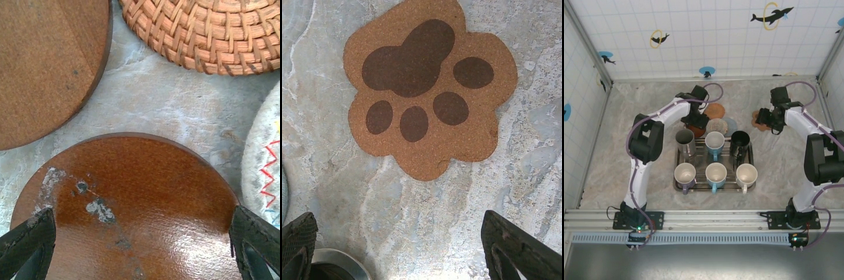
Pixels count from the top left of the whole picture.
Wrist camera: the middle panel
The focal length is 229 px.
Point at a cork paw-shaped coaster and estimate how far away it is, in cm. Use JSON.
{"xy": [430, 94], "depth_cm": 15.4}
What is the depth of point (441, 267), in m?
0.166
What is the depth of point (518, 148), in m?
0.147
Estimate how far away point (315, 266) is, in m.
0.187
